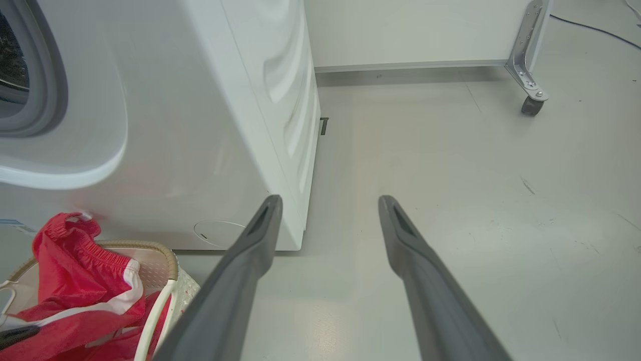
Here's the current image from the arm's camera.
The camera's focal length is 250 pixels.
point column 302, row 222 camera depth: 18 inches
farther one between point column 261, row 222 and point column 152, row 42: point column 152, row 42
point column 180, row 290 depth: 12 inches
